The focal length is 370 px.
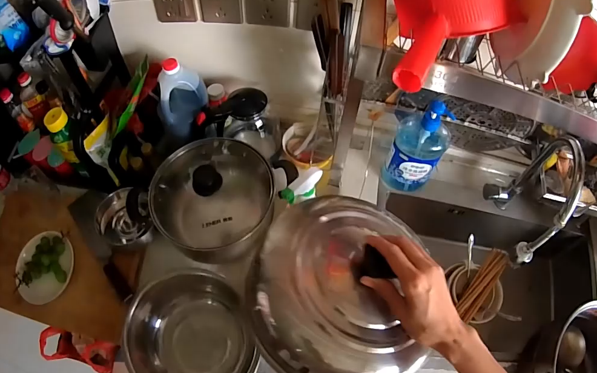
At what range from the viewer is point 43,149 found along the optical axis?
2.762ft

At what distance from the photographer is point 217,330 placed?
2.341 ft

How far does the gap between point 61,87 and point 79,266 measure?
39.3 cm

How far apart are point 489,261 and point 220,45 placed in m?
0.790

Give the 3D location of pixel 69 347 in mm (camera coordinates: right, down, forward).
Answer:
(-564, 373, 717)

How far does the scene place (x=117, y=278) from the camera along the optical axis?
2.330 ft

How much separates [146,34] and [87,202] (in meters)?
0.433

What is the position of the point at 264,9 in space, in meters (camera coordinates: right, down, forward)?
(-0.066, -0.345, 0.661)

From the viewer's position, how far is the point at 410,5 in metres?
0.383

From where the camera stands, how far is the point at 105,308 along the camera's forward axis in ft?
2.255

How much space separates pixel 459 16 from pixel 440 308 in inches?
12.62

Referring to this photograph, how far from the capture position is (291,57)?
761 millimetres

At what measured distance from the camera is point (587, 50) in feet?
1.212

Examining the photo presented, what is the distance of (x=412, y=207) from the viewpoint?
1.070m

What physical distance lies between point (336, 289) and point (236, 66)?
570 mm

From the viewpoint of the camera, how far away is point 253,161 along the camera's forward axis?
83.8cm

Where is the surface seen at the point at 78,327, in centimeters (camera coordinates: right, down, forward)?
(-48.4, 29.2, 66.5)
